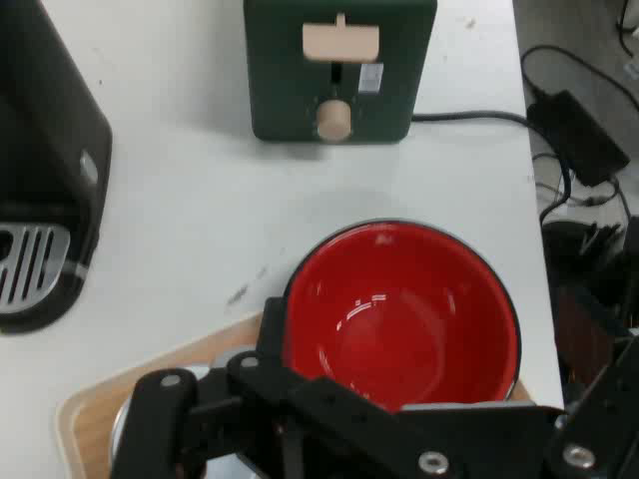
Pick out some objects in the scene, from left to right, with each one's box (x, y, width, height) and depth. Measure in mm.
1. black coffee machine: [0, 0, 112, 333], 399 mm
2. wooden tray: [57, 314, 473, 165], 407 mm
3. green toaster: [244, 0, 192, 144], 445 mm
4. black power adapter: [527, 90, 102, 97], 1165 mm

